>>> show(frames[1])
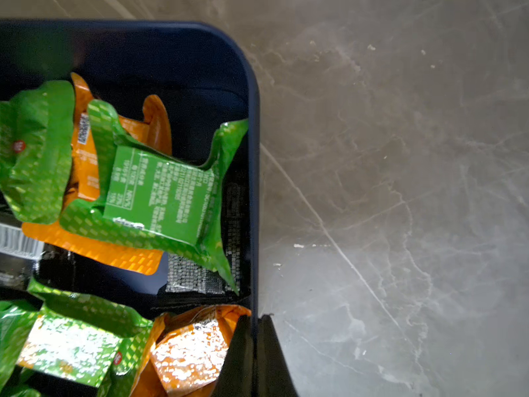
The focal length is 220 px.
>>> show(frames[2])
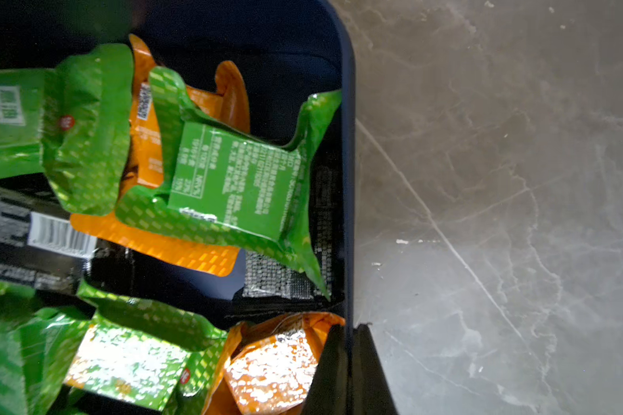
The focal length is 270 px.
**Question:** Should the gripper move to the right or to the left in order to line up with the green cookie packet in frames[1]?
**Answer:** left

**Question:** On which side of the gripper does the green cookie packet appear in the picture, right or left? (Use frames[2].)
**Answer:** left

